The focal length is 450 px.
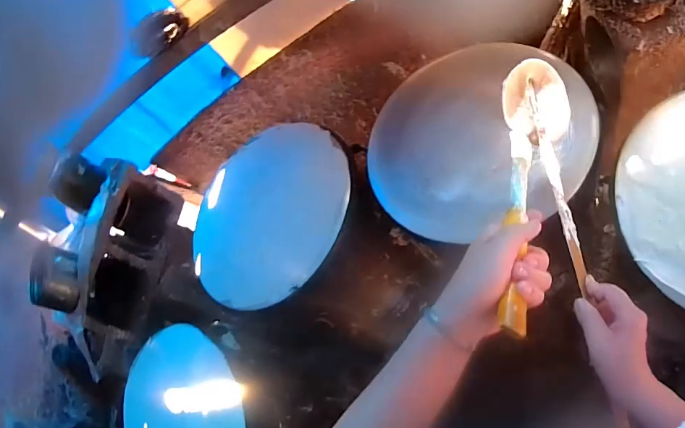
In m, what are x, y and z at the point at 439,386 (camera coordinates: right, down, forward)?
(0.071, 0.141, 0.337)

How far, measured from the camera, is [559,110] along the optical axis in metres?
0.471

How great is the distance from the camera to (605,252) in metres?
0.899

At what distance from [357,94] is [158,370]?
2.493 feet

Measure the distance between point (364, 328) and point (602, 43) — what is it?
798mm

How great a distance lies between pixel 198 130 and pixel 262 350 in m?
0.543

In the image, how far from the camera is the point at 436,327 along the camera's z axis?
33.8 cm

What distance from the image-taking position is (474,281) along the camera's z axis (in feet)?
1.105

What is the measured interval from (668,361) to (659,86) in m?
0.620

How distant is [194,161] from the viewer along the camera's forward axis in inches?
43.57

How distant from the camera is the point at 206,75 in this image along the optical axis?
0.956 m

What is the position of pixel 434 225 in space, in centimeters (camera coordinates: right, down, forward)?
(13.2, 1.6, 63.1)

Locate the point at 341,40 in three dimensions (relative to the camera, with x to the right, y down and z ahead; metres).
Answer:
(-0.016, -0.369, 0.919)

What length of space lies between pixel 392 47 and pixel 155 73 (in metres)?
0.526

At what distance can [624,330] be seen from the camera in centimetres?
34.6

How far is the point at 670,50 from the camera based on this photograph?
0.620 m

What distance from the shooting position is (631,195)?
0.489 meters

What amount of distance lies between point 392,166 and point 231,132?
53.1 centimetres
